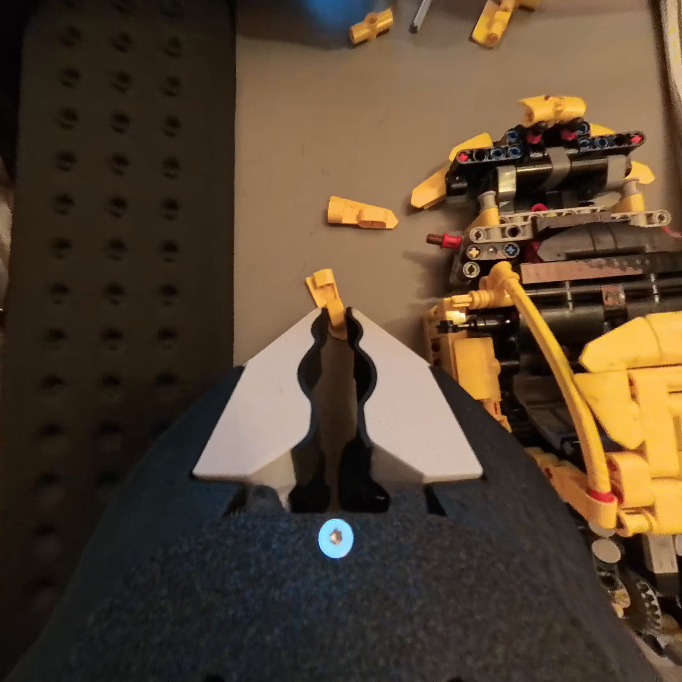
Based on this photo, what's the distance between the surface at 182,387 and the surface at 344,442? Measure in cm.
8.4

Find the distance between the surface at 53,586 and the camera. Measure in cm.
12.4

Say the depth of the surface at 182,387. Measure in cm.
13.6

